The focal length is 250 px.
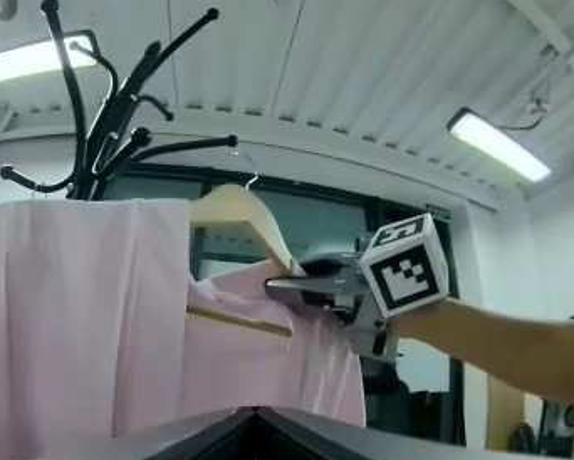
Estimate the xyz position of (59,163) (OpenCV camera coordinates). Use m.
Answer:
(-1.719, -0.619, 1.548)

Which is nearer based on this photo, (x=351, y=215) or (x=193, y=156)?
(x=193, y=156)

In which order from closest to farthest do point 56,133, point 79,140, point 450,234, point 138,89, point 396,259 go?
point 396,259, point 79,140, point 138,89, point 56,133, point 450,234

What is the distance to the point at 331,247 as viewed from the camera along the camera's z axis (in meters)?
2.265

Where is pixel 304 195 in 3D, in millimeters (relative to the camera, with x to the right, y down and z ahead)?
(164, -323, 2404)

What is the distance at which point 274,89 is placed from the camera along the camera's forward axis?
1814mm

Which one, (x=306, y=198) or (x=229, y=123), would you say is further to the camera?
(x=306, y=198)

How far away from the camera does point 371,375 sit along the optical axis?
2.941 feet

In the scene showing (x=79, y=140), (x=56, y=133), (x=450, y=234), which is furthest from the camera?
(x=450, y=234)

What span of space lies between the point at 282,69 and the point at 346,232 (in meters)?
1.446

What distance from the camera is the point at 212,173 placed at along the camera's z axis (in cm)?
218.5

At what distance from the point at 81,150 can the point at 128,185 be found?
6.880 ft

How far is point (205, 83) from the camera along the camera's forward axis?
1719 millimetres

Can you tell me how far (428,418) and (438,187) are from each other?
2.204 m

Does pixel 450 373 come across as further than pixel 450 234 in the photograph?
No

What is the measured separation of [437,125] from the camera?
6.601ft

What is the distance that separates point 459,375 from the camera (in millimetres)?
1985

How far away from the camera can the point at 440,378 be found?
1.976m

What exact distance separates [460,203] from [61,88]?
376.8 cm

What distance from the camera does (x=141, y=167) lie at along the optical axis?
2024 mm

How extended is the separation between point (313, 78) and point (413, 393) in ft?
8.736

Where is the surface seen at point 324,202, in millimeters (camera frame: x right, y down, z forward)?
(362, -271, 2478)

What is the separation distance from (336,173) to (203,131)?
114.7 centimetres
